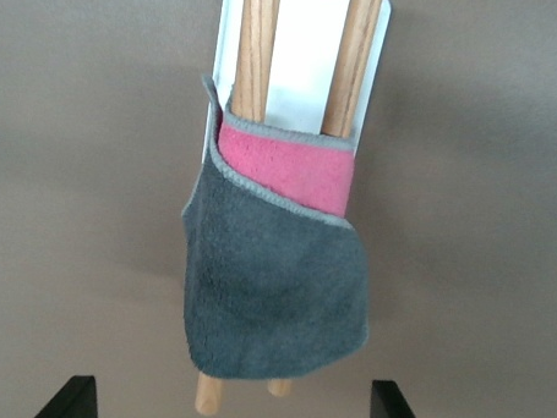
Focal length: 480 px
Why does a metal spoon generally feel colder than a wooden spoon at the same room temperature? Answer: Metal conducts heat away from the hand more quickly than wood does.
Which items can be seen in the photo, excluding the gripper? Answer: Grey and pink fabric, wooden sticks, a flat whitish object
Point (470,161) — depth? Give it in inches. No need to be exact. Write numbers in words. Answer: thirteen inches
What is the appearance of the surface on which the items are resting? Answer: The items are resting on a plain, smooth, brownish-grey surface.
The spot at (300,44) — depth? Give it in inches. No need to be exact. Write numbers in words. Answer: twelve inches
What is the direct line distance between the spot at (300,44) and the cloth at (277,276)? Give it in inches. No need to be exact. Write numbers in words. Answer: six inches
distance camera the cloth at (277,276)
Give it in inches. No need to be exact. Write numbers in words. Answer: nine inches
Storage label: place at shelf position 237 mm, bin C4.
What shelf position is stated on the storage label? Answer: 237 mm
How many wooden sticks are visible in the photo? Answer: Two wooden sticks
